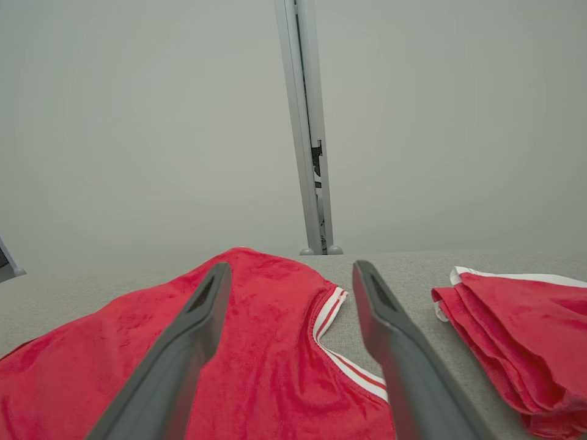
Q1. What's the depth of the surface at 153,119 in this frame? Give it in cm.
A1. 69.8 centimetres, roughly.

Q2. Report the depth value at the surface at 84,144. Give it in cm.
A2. Approximately 74.3 centimetres.

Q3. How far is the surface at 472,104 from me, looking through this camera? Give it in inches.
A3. The depth is 23.4 inches.

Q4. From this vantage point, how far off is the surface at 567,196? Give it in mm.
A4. That's 618 millimetres.

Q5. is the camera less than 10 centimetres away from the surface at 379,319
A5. yes

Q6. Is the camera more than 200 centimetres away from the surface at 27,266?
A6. no

